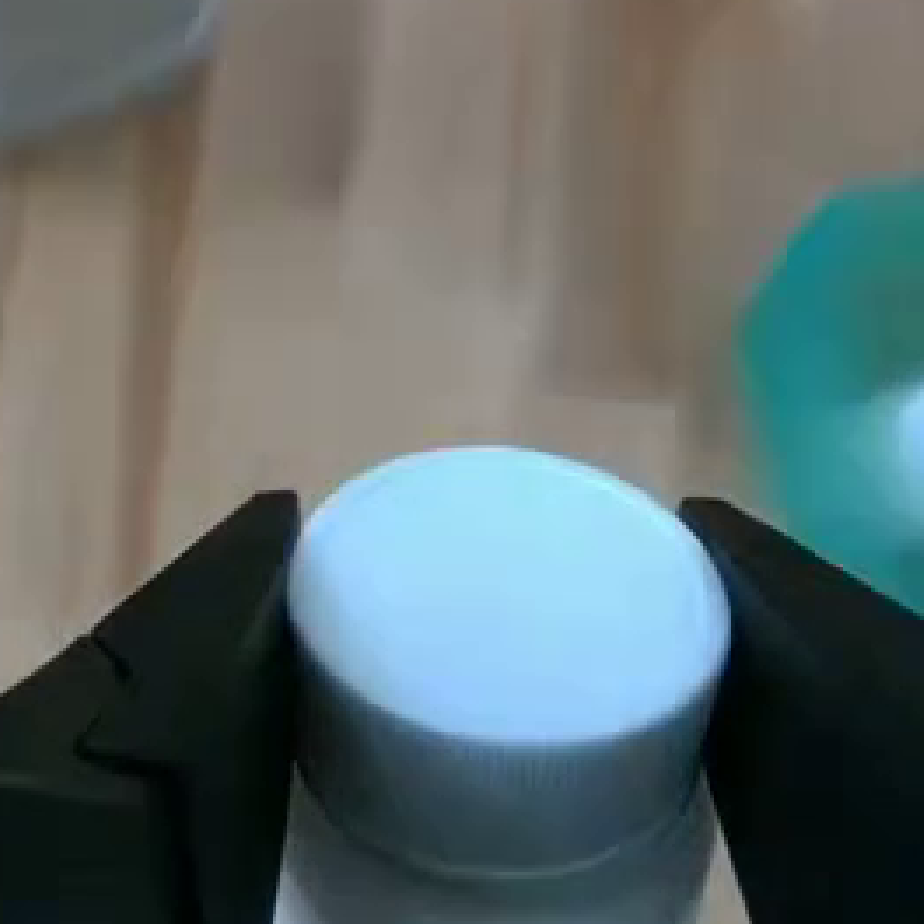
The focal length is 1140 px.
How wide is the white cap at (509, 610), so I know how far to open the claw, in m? 0.031 metres or so.
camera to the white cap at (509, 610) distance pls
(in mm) The camera is 88 millimetres from the white cap at (509, 610).
